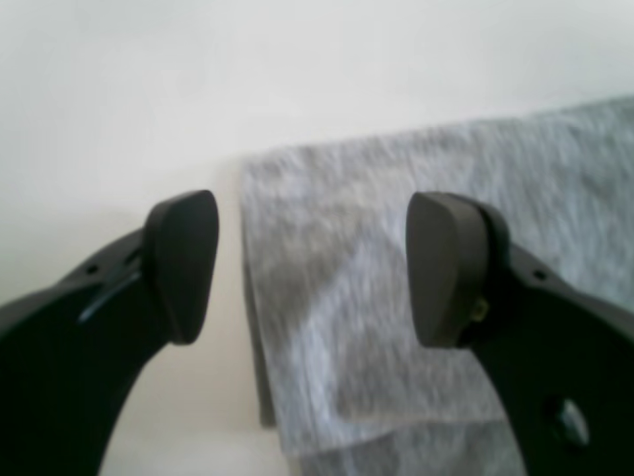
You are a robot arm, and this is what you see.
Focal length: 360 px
Input: How much farther into the scene does the spot at <214, 282> lie than the spot at <576, 434>?
Output: approx. 9.0 centimeters
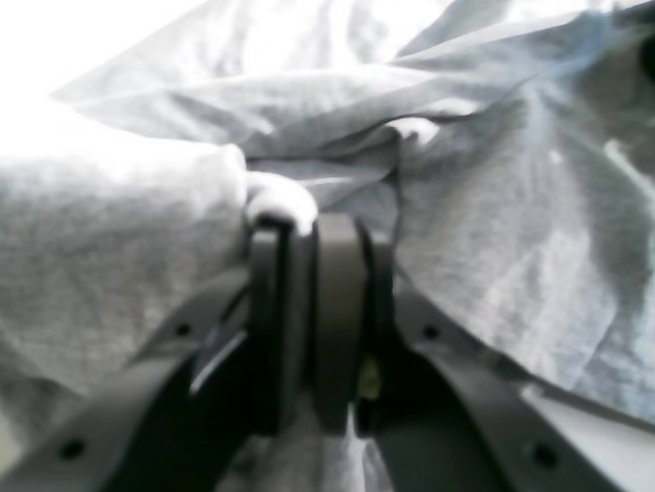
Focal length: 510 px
Input: How much farther into the scene does the spot at <241, 82> lie than the spot at <113, 429>?
Output: approx. 15.8 centimeters
